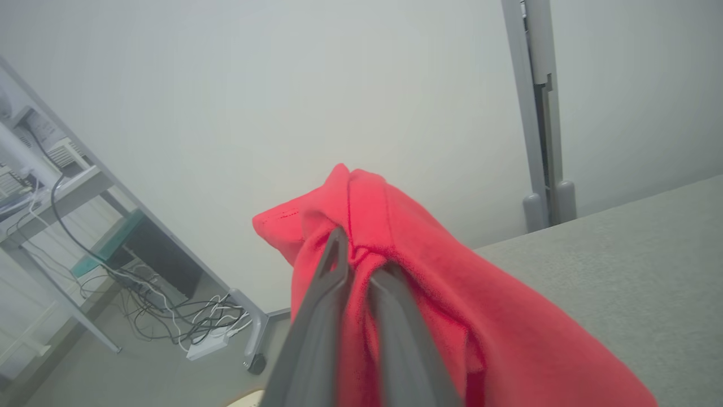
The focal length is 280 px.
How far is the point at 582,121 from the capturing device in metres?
0.573

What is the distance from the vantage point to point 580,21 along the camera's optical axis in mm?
475

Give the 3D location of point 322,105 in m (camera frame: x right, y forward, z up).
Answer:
(-0.082, 0.561, 0.223)

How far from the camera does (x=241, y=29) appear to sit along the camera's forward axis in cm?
48.3

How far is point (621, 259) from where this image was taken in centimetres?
34.0

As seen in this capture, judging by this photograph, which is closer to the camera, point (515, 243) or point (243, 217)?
point (515, 243)

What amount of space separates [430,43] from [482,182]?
1.070 ft

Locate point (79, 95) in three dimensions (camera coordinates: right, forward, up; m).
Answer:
(-0.568, 0.523, 0.239)

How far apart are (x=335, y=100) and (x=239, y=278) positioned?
60.1 cm

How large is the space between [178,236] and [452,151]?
73.3cm

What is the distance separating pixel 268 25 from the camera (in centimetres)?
48.1

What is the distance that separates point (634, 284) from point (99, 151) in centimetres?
97.3

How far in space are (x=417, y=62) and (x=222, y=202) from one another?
54.2 centimetres

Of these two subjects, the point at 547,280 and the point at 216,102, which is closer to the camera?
the point at 547,280

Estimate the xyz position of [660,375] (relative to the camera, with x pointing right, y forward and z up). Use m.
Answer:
(0.273, 0.235, -0.147)

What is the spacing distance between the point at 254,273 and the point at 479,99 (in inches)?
29.43

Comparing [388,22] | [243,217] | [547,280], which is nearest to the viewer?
[547,280]

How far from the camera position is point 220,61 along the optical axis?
1.674 ft

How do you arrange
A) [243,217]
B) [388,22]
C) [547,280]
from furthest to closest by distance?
[243,217] > [388,22] > [547,280]

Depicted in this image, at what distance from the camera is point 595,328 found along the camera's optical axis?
29.1 centimetres

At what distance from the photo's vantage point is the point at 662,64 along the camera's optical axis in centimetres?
49.8

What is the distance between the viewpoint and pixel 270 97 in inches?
21.67
